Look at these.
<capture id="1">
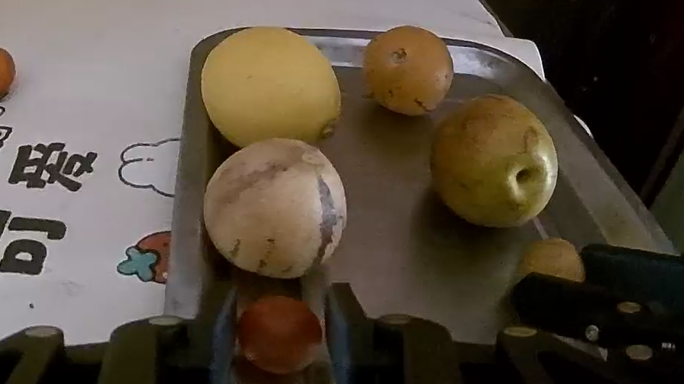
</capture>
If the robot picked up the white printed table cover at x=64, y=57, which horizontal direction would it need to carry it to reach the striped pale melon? right
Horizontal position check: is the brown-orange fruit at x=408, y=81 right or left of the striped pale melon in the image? right
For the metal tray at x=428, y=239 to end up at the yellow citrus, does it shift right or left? left
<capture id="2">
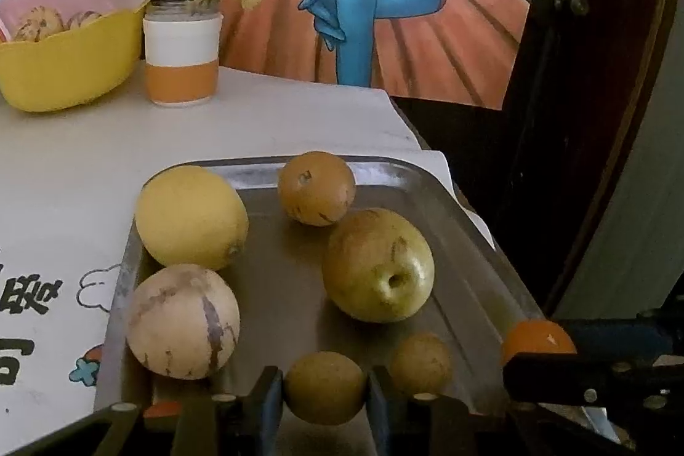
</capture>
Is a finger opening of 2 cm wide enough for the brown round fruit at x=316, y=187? no
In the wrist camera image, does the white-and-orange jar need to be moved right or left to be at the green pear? right
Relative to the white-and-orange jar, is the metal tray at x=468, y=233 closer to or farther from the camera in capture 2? closer
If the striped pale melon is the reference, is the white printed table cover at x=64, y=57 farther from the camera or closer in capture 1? farther
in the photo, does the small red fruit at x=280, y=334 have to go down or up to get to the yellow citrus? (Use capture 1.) up
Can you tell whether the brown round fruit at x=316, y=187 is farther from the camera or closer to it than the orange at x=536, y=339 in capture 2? farther
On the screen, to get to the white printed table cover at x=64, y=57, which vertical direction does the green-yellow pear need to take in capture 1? up
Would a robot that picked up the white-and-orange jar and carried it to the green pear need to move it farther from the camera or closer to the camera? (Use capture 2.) closer
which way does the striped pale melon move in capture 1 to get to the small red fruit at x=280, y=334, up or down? down
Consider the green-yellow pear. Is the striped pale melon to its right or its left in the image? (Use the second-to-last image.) left
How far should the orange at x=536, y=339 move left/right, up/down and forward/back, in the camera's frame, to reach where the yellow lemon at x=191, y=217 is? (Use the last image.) left: 14.7 cm, up: 5.3 cm, forward: 4.8 cm
